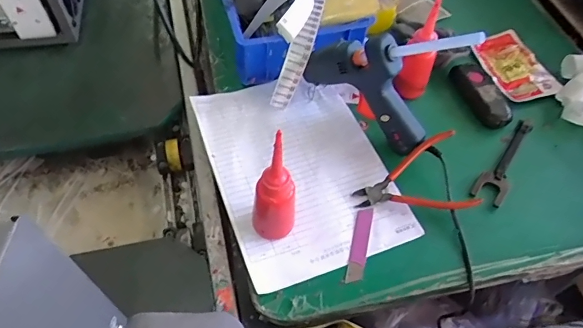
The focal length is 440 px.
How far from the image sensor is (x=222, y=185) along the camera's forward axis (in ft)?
1.796

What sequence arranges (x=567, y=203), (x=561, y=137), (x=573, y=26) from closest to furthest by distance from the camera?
(x=567, y=203) < (x=561, y=137) < (x=573, y=26)

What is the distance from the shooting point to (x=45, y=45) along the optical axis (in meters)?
0.699

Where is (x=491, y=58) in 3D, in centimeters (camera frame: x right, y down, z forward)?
(31.4, -16.6, 68.7)

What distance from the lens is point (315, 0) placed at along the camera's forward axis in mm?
631

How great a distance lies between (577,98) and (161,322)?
622mm

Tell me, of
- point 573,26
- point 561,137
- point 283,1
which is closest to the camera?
point 561,137

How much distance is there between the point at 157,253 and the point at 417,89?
411 millimetres

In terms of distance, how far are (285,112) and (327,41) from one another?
114 millimetres

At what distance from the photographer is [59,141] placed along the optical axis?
2.134 feet

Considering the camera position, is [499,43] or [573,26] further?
[573,26]

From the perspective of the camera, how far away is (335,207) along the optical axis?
1.771ft

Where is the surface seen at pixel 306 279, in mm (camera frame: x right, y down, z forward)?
(17, 129, 492)

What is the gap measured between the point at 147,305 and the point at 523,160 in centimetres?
49.3

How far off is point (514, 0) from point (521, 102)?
296 mm

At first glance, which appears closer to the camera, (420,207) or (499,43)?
(420,207)

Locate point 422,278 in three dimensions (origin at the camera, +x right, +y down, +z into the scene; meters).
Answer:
(0.145, 0.126, 0.485)

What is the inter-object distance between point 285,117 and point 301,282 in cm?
24.3

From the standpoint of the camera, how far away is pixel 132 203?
2.099 feet

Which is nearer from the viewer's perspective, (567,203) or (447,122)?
(567,203)

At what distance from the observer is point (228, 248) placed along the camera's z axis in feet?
1.703

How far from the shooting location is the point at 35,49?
70.2cm

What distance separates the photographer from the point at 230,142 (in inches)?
22.89
